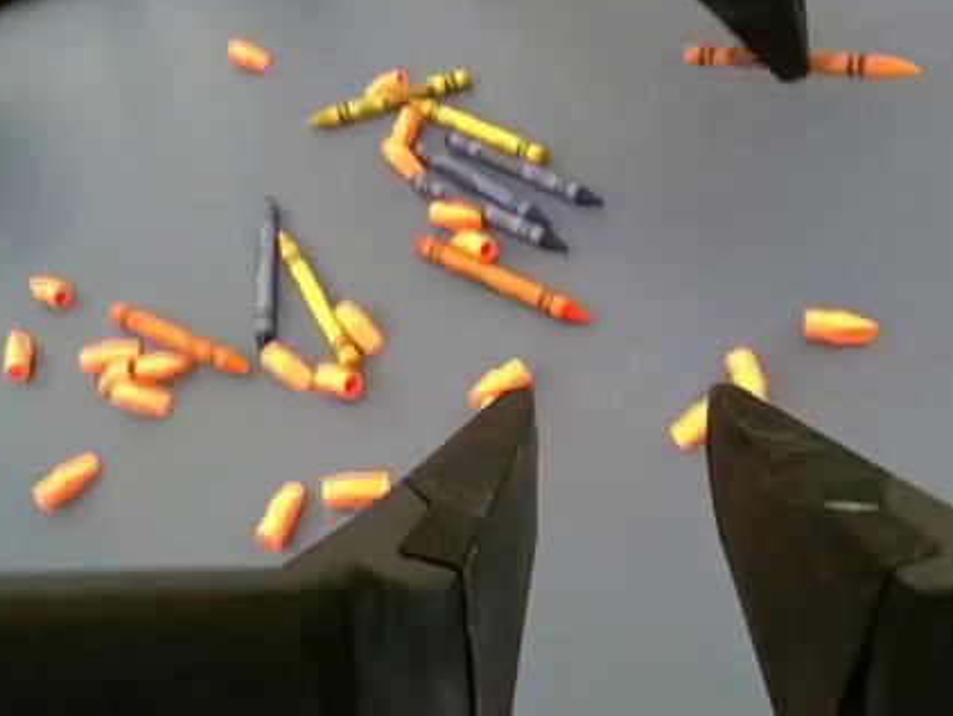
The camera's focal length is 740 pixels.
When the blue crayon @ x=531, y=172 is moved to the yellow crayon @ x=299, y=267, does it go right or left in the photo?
left
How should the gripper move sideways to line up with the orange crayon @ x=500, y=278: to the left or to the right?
left
